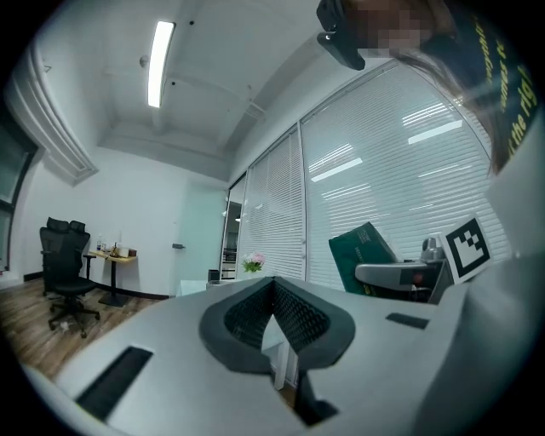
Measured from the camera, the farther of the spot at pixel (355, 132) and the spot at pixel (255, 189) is the spot at pixel (255, 189).
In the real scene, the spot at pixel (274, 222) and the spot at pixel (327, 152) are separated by 76 centimetres, point to point.
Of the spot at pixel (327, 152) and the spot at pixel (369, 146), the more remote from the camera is the spot at pixel (327, 152).
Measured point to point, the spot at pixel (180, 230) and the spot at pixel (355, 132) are 277 centimetres apart.
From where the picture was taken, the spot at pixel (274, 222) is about 122 centimetres away.
